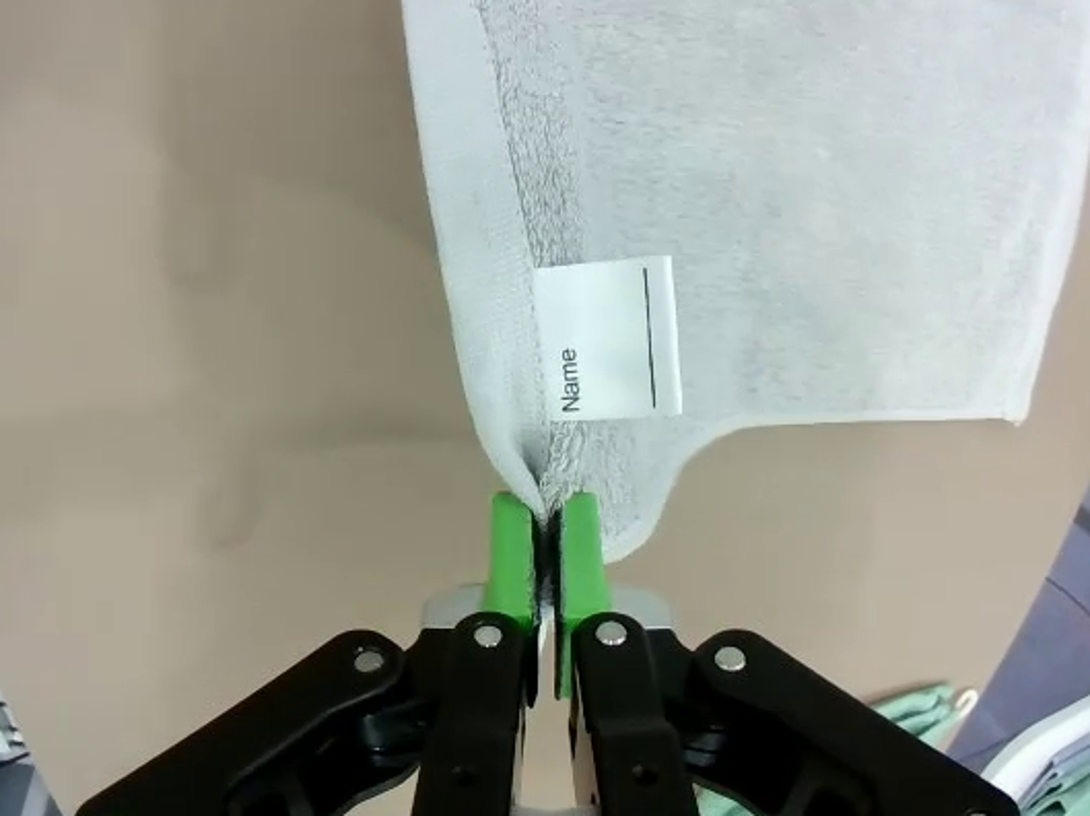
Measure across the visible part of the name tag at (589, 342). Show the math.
Physical size ≈ 2.5 cm
Edges: (540, 347), (677, 334)
Size in the image = √((677 - 540)² + (347 - 334)²) = 138 px
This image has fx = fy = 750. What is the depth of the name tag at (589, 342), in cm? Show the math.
Distance from the camera = focal length · physical size / size in the image = 750 · 2.5 / 138 = 13.6 cm
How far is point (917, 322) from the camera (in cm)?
27.8
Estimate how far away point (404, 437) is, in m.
0.252
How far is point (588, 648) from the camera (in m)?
0.101
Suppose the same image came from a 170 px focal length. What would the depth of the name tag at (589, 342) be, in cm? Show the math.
Distance from the camera = focal length · physical size / size in the image = 170 · 2.5 / 138 = 3.1 cm
